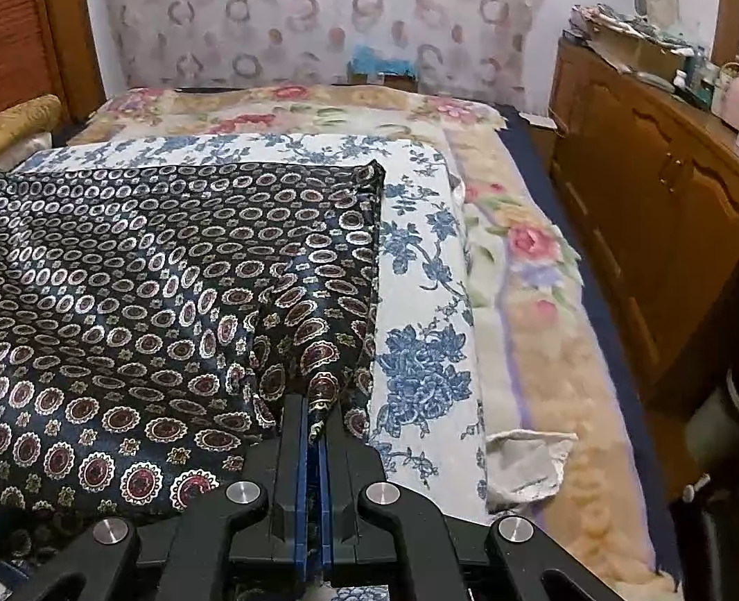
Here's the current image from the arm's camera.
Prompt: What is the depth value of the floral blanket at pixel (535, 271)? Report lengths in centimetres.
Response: 74.7 cm from the camera.

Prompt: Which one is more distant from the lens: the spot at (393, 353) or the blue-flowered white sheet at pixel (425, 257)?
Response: The blue-flowered white sheet at pixel (425, 257) is further away.

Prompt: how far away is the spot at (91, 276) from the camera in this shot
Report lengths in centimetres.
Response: Its depth is about 22.9 cm.

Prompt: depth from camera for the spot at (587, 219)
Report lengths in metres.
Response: The depth is 1.632 m.

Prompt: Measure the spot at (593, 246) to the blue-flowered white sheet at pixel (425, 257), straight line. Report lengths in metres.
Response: The distance is about 1.555 m.

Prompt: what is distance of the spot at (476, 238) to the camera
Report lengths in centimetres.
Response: The depth is 80.6 cm.

